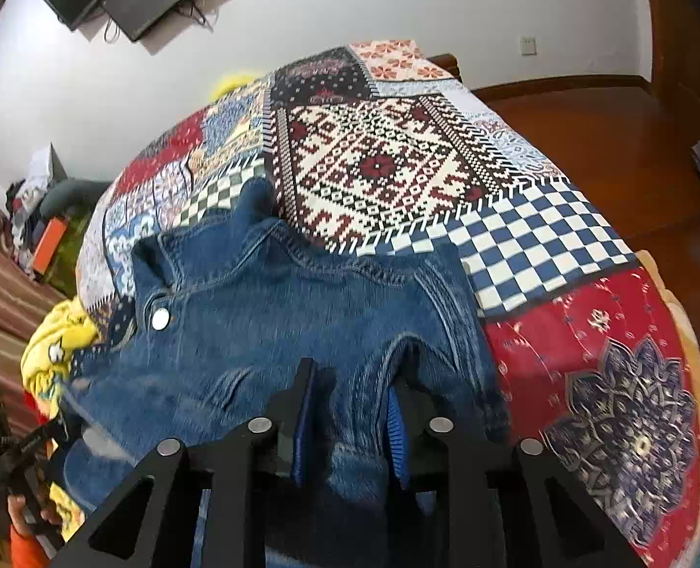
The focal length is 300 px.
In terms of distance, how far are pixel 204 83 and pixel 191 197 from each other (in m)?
1.016

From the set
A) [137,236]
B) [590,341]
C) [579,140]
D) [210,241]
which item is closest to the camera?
[590,341]

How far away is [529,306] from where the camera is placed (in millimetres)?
155

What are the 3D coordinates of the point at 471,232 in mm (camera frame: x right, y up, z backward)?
(90, 39, -208)

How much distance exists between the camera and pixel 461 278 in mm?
161

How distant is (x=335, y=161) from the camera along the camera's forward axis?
296 mm

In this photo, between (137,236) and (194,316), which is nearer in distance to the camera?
(194,316)

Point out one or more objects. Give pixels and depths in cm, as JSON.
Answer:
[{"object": "bedspread", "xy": [573, 353], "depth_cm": 12.5}, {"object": "metal button", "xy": [160, 320], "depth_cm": 20.7}]

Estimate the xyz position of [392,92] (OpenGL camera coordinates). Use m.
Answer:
(0.058, 0.259, -0.343)

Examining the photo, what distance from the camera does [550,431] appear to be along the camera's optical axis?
0.110m

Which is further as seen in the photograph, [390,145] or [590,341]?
[390,145]

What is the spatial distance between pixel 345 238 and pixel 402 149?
12.0cm

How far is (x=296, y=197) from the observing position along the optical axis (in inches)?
11.14

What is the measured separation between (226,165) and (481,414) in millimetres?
333

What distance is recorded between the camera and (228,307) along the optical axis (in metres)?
0.198

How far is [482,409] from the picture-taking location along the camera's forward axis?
0.383 feet

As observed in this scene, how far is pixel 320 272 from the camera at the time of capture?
201mm

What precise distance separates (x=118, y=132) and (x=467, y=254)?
5.126ft
